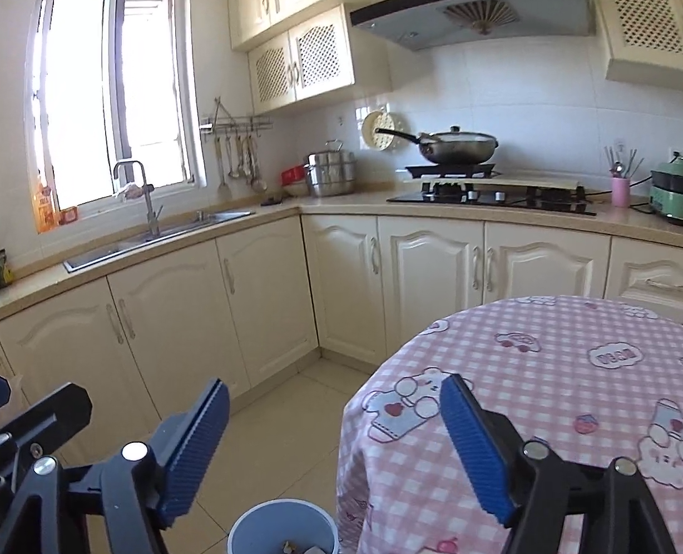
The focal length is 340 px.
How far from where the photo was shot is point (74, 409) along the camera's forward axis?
0.091 meters

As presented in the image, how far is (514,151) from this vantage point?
132.8 cm

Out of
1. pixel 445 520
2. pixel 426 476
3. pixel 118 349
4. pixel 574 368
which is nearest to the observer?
pixel 445 520

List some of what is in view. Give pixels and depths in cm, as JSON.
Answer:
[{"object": "table", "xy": [580, 383], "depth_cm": 31.4}, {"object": "pink checked tablecloth", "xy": [608, 366], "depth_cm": 32.6}]

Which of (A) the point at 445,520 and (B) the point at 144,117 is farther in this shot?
(B) the point at 144,117

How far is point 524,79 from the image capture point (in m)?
1.174

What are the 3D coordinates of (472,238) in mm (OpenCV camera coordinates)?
(417, -125, 1034)

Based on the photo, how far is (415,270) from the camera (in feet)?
3.983

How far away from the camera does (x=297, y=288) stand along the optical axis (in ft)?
5.083

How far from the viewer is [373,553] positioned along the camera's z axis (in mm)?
215

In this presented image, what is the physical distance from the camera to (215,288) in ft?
3.984

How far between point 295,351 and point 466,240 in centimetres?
95.1

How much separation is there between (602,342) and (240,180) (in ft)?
6.180

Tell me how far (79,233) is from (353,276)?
1.281 metres

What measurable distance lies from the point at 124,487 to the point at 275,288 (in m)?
1.410

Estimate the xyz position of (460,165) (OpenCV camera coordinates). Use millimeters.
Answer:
(436, -411, 1164)

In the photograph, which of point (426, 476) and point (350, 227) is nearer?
point (426, 476)

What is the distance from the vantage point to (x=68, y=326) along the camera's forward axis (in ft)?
2.617
